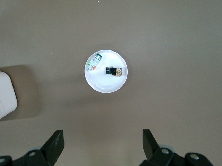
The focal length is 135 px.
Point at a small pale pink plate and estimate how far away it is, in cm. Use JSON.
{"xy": [103, 85], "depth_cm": 59.9}
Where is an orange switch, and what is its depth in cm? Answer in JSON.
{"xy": [112, 71], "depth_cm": 56.1}
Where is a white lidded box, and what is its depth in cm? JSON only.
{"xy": [6, 97], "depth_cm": 56.9}
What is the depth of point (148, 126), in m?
0.62
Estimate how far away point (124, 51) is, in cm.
56.7
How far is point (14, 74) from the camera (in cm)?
61.9
